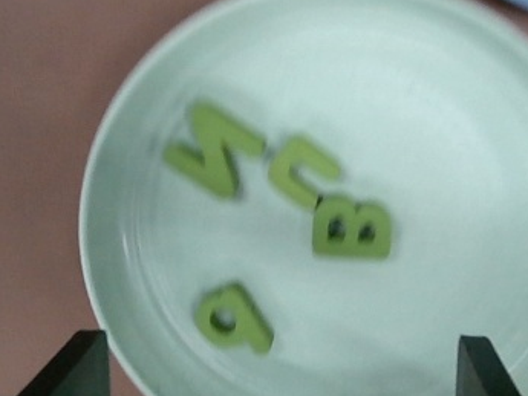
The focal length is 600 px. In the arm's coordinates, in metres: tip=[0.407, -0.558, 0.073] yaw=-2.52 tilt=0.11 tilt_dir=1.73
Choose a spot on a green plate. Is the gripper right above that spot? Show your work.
Green plate: at (501, 150)
Where the gripper would land: (304, 260)
Error right in the image ≈ 0.076 m
Error up in the image ≈ 0.044 m
Image right, in the arm's axes = (cos(yaw), sin(yaw)) = (cos(-2.52), sin(-2.52)) = (-0.813, -0.582)
Image up, in the arm's axes = (-sin(yaw), cos(yaw)) = (0.582, -0.813)
Move = error right * image right + error up * image up = 0.076 * (-0.813, -0.582) + 0.044 * (0.582, -0.813) = (-0.036, -0.080) m
New position = tip + move = (0.407, -0.558) + (-0.036, -0.080) = (0.371, -0.638) m
Distance to move = sqrt((-0.036)^2 + (-0.080)^2) = 0.088 m
Lined up (within 0.02 m)? 0.088 >= 0.02, so no
